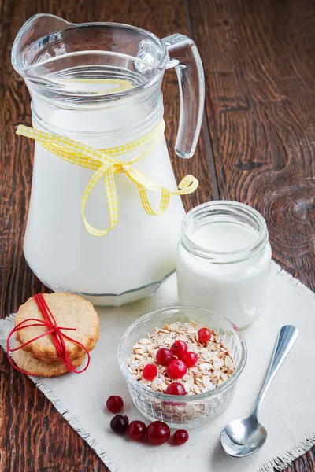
Question: I want to know how far the metal spoon is from the camera. No need to be exact.
Answer: 0.78 m.

Question: What is the Euclidean distance between the metal spoon @ 250,425 and the yellow ribbon bow @ 109,170? No need to be exact.
Answer: 0.21 m.

Question: I wonder if the glass pitcher is further away from the camera than the point at 268,206. (yes/no)
Answer: No.

